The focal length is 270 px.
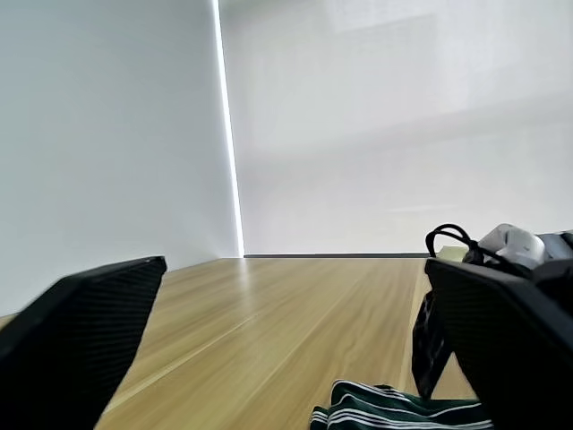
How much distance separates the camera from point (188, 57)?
31.87 inches

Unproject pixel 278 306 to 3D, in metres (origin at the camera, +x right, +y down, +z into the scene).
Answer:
(-0.021, 0.137, 0.506)

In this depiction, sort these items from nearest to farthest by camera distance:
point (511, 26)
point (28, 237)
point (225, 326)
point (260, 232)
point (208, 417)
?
point (208, 417), point (225, 326), point (28, 237), point (511, 26), point (260, 232)

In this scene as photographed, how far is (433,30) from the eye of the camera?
0.708m

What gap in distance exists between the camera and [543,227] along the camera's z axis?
703 mm

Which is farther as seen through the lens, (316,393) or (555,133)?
(555,133)

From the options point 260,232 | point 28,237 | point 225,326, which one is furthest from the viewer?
point 260,232

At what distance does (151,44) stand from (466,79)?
82.6cm

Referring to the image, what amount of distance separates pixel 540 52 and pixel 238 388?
0.954 metres

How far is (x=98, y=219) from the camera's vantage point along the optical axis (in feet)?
2.071

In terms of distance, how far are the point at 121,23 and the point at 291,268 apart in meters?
0.737

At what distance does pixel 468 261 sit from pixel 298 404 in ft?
0.683

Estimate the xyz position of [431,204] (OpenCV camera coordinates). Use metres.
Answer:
(0.412, -0.083, 0.788)

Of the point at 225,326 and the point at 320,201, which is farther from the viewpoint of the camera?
the point at 320,201

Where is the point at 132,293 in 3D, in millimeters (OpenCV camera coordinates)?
(-40, 15, 69)

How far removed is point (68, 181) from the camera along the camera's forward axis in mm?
578

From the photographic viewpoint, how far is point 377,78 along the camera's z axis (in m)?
0.776

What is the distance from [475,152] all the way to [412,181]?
16.7 cm

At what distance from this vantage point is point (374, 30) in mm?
755

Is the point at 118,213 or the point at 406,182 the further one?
the point at 406,182

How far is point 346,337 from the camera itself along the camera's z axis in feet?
1.248

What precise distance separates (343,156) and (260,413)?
0.749 meters

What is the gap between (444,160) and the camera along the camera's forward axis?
2.479 ft
